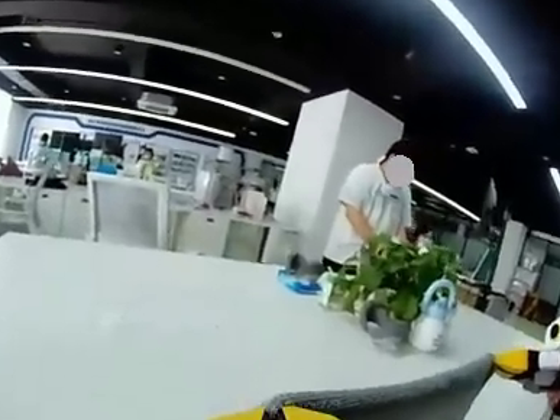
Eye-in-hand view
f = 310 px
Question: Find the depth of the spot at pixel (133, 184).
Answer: roughly 1179 mm

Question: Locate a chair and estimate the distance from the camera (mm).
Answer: (123, 228), 1272 mm

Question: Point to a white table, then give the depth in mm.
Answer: (51, 351), 347 mm

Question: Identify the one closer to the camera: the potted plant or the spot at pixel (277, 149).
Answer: the potted plant

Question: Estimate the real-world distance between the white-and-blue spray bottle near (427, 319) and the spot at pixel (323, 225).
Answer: roughly 2869 mm

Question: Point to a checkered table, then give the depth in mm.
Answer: not visible

